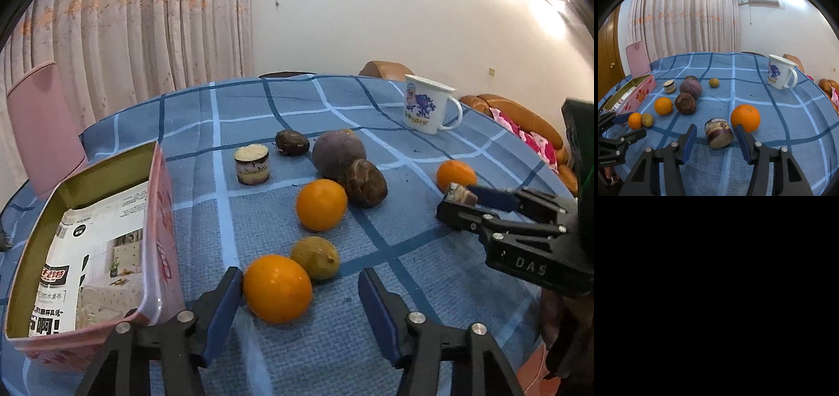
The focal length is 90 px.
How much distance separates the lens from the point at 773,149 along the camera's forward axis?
64mm

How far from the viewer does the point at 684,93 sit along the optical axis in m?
0.17

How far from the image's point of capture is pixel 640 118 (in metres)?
0.14

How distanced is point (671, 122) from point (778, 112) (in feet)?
0.71

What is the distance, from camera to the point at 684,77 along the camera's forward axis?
0.31 metres

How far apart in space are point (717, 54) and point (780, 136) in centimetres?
41.2

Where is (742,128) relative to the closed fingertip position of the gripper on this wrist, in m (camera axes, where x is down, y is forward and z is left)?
(-0.008, -0.029, -0.030)

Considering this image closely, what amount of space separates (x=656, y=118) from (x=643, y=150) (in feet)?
0.25

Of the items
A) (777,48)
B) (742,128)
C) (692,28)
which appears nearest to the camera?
(742,128)

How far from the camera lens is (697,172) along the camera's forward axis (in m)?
0.09

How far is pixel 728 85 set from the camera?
248mm

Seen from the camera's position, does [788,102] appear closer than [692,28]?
Yes

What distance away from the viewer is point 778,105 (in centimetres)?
18.1

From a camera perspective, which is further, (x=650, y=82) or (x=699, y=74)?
(x=699, y=74)

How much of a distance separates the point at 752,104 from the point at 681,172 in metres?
0.18

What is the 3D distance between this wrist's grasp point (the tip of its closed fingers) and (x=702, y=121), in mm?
37

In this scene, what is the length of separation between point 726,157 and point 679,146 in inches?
2.60

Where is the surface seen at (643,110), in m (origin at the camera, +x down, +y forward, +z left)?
(0.018, 0.180, 0.180)

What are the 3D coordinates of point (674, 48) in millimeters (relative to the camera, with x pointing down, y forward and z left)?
(-779, 1051, 585)

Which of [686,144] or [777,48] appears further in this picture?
[777,48]

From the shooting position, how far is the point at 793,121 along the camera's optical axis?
14.0 cm

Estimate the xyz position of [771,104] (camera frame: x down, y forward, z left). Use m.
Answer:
(0.002, 0.188, -0.130)

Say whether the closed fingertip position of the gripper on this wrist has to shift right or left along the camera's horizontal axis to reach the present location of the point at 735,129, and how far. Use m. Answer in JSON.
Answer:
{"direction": "right", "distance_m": 0.030}

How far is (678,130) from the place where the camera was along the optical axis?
0.467 ft

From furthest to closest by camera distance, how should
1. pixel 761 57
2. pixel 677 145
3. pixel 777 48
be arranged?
pixel 777 48 > pixel 761 57 > pixel 677 145

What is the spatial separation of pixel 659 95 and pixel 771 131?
0.28 meters

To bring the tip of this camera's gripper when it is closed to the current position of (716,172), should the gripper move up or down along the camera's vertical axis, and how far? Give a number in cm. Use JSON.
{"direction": "down", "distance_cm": 4.9}
